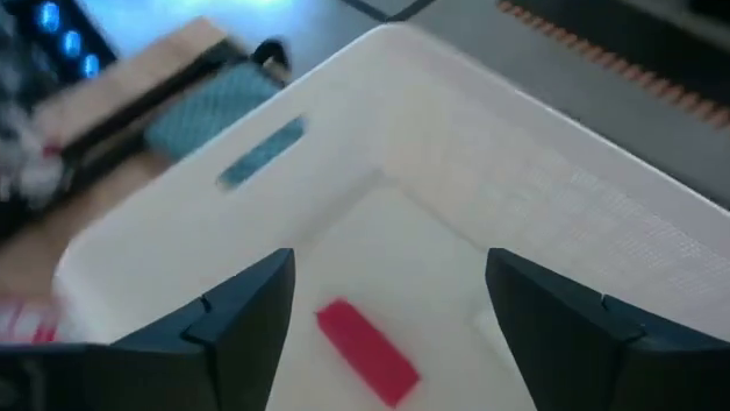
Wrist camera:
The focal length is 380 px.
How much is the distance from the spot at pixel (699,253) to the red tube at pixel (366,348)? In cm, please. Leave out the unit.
27.2

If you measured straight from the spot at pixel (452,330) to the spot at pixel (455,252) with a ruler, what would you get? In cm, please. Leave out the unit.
8.3

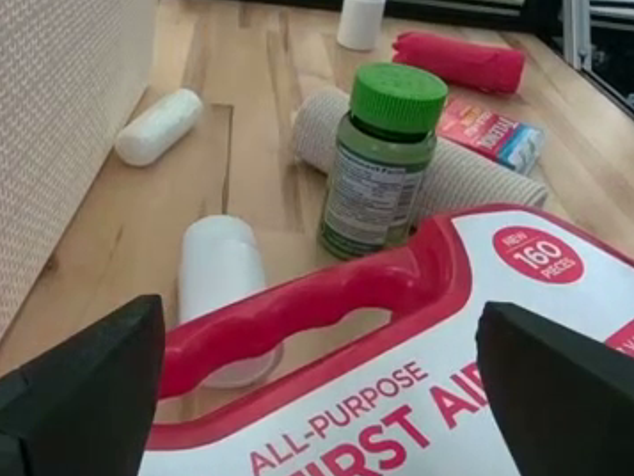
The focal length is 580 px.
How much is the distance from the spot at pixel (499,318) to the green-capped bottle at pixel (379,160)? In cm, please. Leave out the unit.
23.6

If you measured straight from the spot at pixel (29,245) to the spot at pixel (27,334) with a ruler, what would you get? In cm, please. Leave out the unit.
4.5

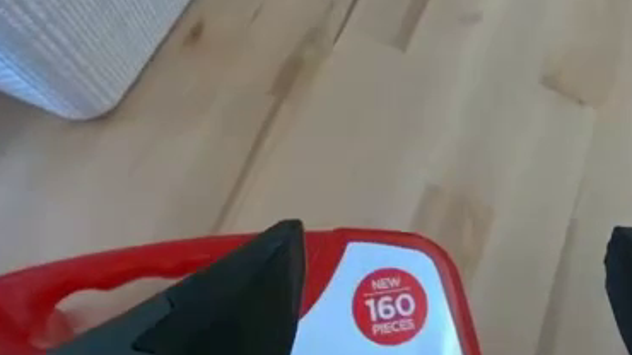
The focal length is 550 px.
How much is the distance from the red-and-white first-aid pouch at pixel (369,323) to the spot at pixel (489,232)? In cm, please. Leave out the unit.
13.5

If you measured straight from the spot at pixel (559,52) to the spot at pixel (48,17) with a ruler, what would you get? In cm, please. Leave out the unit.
31.0

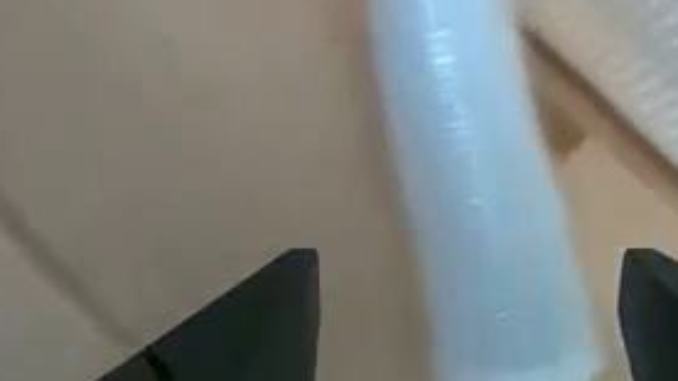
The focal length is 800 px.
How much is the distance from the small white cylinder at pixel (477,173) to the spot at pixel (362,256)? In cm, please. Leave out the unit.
2.4

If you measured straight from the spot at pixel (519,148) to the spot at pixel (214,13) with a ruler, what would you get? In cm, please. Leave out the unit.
5.9

